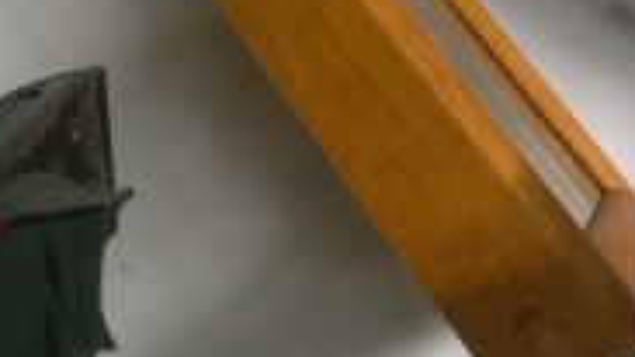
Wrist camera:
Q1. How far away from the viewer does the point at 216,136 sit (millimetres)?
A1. ~187 millimetres

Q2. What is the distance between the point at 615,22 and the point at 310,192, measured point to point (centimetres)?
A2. ~14.4 centimetres

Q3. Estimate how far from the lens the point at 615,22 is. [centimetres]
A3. ~26.4 centimetres

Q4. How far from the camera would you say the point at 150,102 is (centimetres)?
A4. ~18.5 centimetres

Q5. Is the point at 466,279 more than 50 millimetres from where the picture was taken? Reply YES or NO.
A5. YES

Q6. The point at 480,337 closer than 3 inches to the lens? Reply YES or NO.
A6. NO

